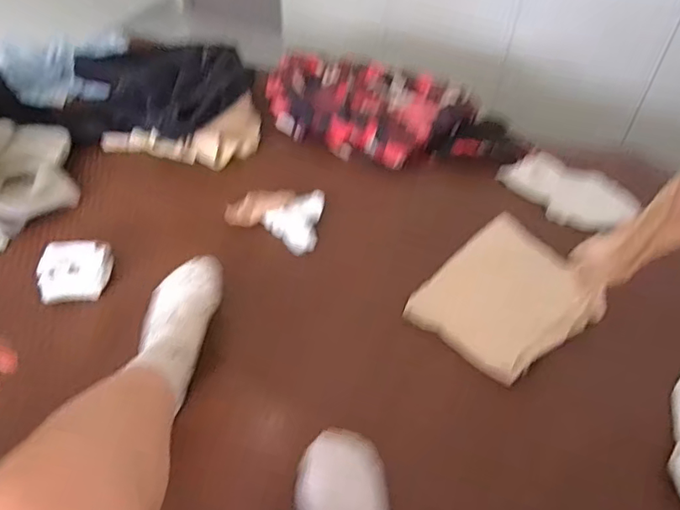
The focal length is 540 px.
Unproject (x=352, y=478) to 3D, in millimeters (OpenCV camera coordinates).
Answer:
(13, 233, 557)

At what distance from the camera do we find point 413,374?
2.447 ft

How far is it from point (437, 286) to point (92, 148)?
0.689 m

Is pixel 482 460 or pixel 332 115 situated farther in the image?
pixel 332 115

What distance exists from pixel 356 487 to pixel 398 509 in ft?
0.514

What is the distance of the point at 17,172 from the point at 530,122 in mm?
1472

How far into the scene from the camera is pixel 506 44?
1.652 metres

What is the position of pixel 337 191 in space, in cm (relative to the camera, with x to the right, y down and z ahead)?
(-0.6, -12.6, 105.7)

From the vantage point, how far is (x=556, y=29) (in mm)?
1582

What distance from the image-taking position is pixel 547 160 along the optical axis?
0.999 meters

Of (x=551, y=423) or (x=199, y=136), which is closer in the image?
(x=551, y=423)

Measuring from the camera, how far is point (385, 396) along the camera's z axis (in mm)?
740

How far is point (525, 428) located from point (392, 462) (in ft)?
0.572

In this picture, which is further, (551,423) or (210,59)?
(210,59)

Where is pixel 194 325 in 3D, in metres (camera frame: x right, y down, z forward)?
(-0.186, 0.090, 0.677)

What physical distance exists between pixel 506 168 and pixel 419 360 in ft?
1.365

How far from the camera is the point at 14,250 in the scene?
81.7 cm

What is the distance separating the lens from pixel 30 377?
0.719 meters

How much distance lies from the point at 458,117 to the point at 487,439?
629 mm

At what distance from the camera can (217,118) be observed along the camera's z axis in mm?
1005

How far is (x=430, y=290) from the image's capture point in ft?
2.542

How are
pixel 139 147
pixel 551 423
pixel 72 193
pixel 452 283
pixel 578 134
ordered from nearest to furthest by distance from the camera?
pixel 551 423 → pixel 452 283 → pixel 72 193 → pixel 139 147 → pixel 578 134

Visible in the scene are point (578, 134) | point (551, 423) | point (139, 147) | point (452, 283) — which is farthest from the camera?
point (578, 134)
